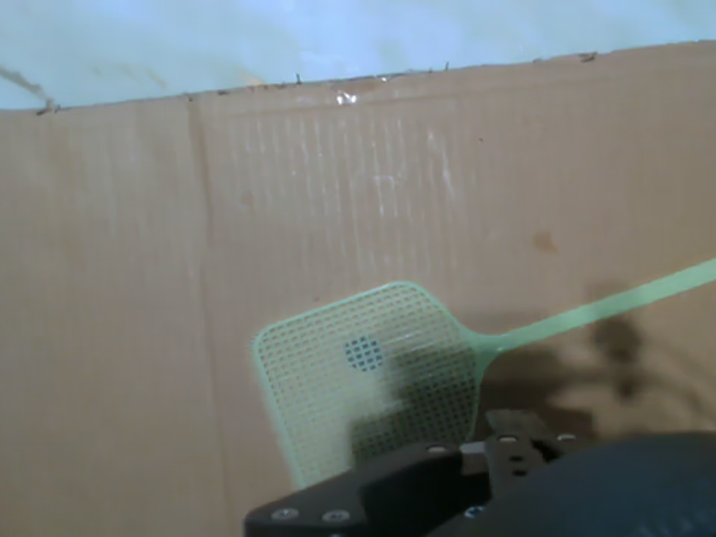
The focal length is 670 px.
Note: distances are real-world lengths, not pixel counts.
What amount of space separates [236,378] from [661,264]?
25.5 cm

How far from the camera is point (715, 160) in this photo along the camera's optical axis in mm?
385

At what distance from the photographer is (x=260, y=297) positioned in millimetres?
388

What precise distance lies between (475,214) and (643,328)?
12.1cm

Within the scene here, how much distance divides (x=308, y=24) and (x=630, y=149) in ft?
0.652

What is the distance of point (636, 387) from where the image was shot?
1.281ft

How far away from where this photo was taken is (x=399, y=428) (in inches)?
15.33

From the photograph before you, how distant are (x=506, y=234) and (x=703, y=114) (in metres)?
0.135

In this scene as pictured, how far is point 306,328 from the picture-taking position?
1.271ft

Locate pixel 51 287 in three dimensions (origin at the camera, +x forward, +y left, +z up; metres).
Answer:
(0.386, 0.169, -0.010)

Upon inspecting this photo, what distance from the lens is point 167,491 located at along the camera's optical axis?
39.0 centimetres

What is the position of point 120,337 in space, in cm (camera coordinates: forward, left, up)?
(38.8, 13.3, -3.9)

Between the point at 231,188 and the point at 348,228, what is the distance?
0.228ft

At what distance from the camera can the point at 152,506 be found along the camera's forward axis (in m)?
0.390

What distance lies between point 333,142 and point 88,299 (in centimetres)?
16.2

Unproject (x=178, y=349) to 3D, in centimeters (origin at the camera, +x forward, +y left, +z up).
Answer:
(38.8, 10.1, -4.6)

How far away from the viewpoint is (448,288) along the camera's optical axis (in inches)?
15.27

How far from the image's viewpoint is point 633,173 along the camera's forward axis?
1.264 feet
